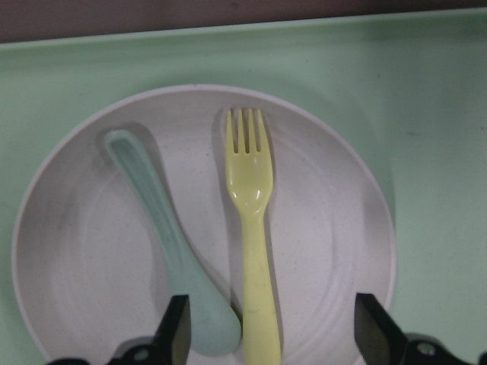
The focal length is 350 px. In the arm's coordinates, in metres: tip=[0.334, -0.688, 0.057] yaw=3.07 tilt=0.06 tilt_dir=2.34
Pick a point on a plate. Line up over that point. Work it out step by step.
Plate: pixel (90, 284)
Going straight down, the gripper lands at: (263, 275)
Gap right in the image: about -0.101 m
Gap up in the image: about -0.005 m
Image right, in the arm's axes = (cos(yaw), sin(yaw)) = (cos(3.07), sin(3.07)) = (-0.997, 0.072)
Image up, in the arm's axes = (-sin(yaw), cos(yaw)) = (-0.072, -0.997)
Move = gap right * image right + gap up * image up = -0.101 * (-0.997, 0.072) + (-0.005) * (-0.072, -0.997) = (0.101, -0.002) m
Target = tip + move = (0.334, -0.688) + (0.101, -0.002) = (0.435, -0.690) m
Distance to move = sqrt(0.101^2 + (-0.002)^2) = 0.101 m
Lined up already (within 0.02 m)? 0.101 >= 0.02, so no
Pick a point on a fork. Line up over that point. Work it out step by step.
Fork: pixel (247, 159)
Going straight down, the gripper lands at: (263, 275)
Gap right in the image: about -0.007 m
Gap up in the image: about 0.066 m
Image right, in the arm's axes = (cos(yaw), sin(yaw)) = (cos(3.07), sin(3.07)) = (-0.997, 0.072)
Image up, in the arm's axes = (-sin(yaw), cos(yaw)) = (-0.072, -0.997)
Move = gap right * image right + gap up * image up = -0.007 * (-0.997, 0.072) + 0.066 * (-0.072, -0.997) = (0.002, -0.066) m
Target = tip + move = (0.334, -0.688) + (0.002, -0.066) = (0.336, -0.754) m
Distance to move = sqrt(0.002^2 + (-0.066)^2) = 0.066 m
Lined up already (within 0.02 m)? 0.066 >= 0.02, so no
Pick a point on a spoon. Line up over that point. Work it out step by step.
Spoon: pixel (215, 323)
Going straight down, the gripper lands at: (263, 275)
Gap right in the image: about -0.029 m
Gap up in the image: about -0.034 m
Image right, in the arm's axes = (cos(yaw), sin(yaw)) = (cos(3.07), sin(3.07)) = (-0.997, 0.072)
Image up, in the arm's axes = (-sin(yaw), cos(yaw)) = (-0.072, -0.997)
Move = gap right * image right + gap up * image up = -0.029 * (-0.997, 0.072) + (-0.034) * (-0.072, -0.997) = (0.031, 0.032) m
Target = tip + move = (0.334, -0.688) + (0.031, 0.032) = (0.365, -0.656) m
Distance to move = sqrt(0.031^2 + 0.032^2) = 0.045 m
Lined up already (within 0.02 m)? 0.045 >= 0.02, so no
